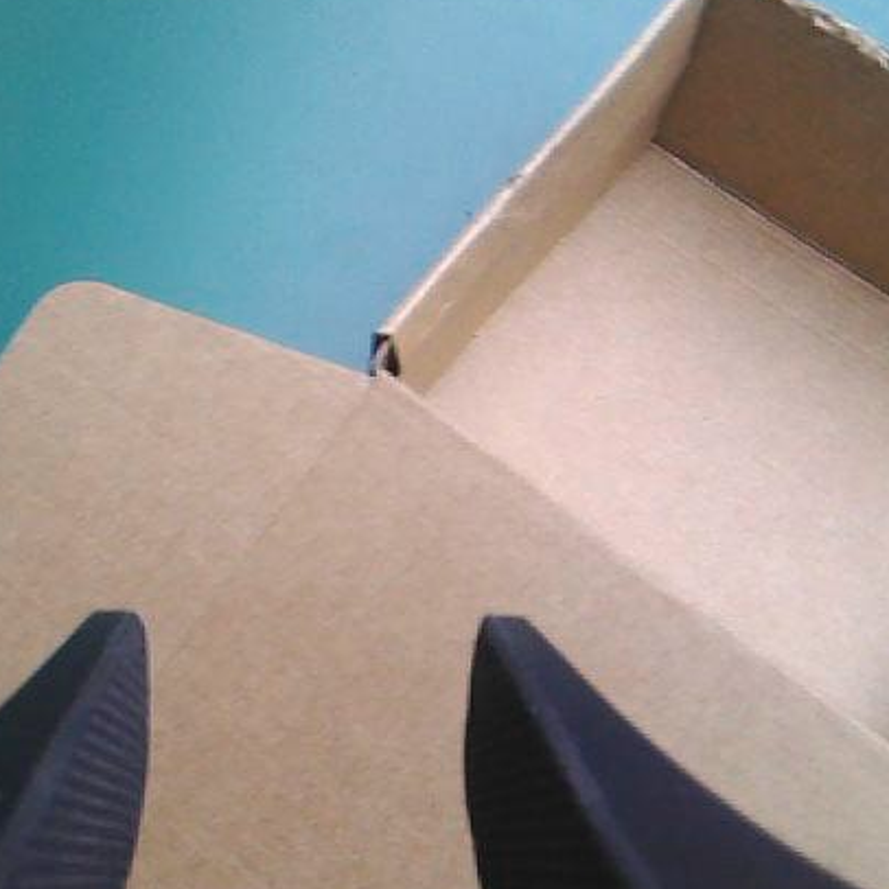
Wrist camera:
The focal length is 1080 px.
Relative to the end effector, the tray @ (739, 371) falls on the right.
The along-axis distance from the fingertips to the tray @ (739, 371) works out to 301mm.
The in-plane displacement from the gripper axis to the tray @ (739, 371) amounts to 171mm right and 64mm down.
